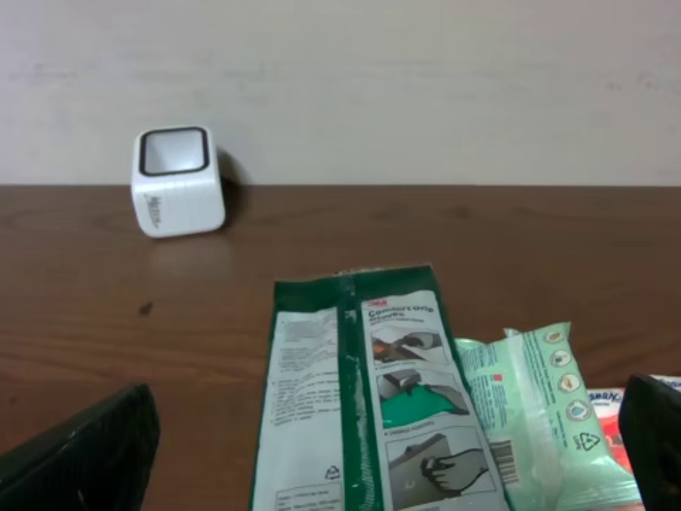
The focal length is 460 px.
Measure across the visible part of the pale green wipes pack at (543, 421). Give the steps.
Physical size ~ 5.7 cm
Opposite edges: (490, 441), (590, 405)
Size in pixels = sqrt((590 - 490)**2 + (441 - 405)**2) = 106 px
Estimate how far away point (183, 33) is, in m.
0.514
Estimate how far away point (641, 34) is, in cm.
51.4
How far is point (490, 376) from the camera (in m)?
0.291
